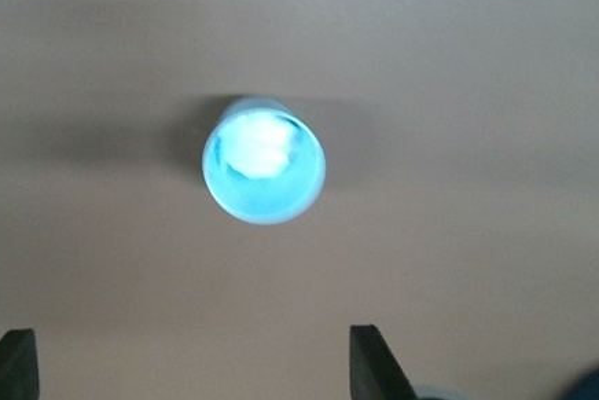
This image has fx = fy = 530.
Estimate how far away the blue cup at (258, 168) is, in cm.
39.3
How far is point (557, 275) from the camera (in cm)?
46.2
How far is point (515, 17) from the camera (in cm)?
39.2
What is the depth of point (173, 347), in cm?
48.7
